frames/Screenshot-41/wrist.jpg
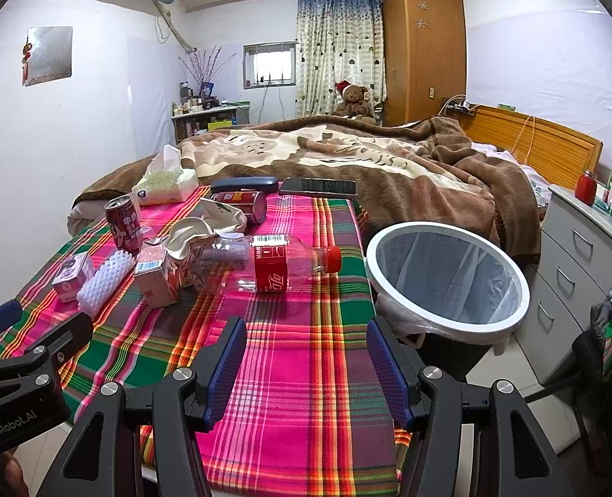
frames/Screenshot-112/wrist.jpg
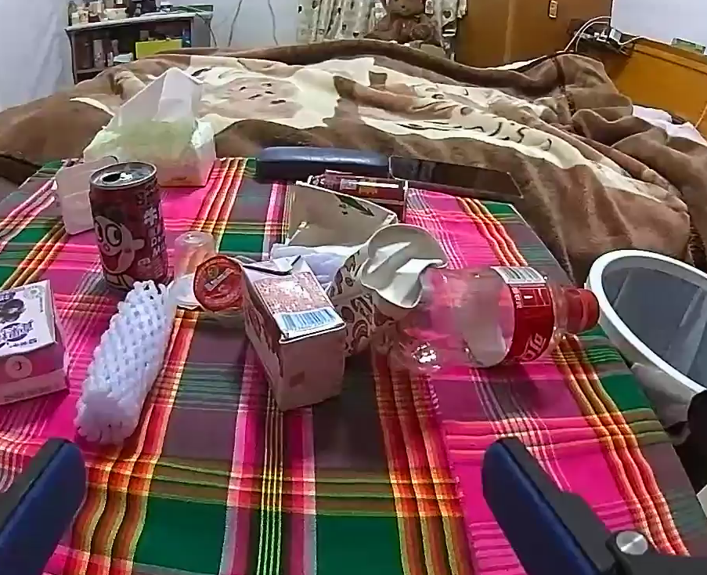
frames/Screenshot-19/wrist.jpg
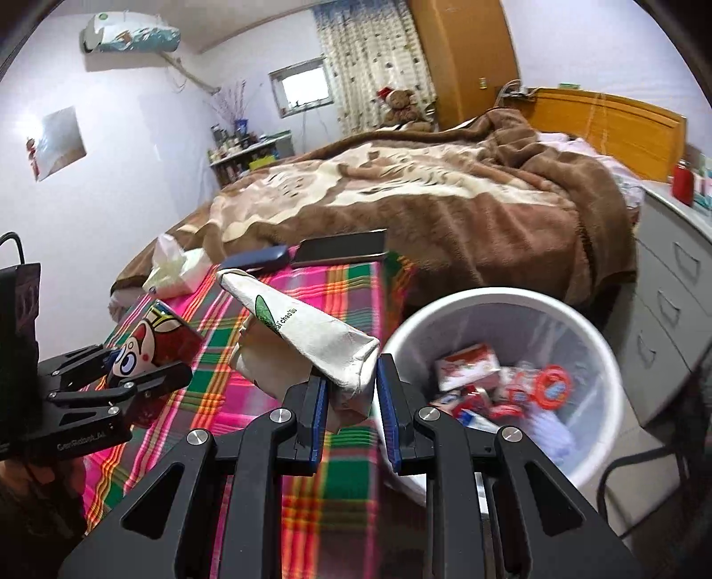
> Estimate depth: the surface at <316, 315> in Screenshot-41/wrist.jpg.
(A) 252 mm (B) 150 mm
(A) 252 mm
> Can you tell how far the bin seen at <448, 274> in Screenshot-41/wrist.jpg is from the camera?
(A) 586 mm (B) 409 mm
(B) 409 mm
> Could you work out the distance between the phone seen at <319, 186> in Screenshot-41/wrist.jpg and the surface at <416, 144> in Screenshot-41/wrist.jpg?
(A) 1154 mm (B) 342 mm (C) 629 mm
(A) 1154 mm
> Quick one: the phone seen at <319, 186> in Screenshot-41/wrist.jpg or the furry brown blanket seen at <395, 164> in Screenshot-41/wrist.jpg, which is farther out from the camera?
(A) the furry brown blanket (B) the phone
(A) the furry brown blanket
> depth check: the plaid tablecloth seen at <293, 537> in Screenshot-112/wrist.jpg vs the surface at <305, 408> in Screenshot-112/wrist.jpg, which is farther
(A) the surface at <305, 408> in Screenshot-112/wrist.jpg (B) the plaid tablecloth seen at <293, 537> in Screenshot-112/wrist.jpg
(A) the surface at <305, 408> in Screenshot-112/wrist.jpg
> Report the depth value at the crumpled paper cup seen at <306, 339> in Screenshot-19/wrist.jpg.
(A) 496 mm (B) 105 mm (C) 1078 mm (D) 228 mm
(B) 105 mm
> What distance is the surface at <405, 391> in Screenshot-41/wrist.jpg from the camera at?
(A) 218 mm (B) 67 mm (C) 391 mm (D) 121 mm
(B) 67 mm
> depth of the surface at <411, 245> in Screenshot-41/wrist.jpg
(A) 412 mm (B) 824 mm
(A) 412 mm
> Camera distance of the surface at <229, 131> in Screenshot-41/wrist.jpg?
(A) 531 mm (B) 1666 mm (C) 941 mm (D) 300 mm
(B) 1666 mm
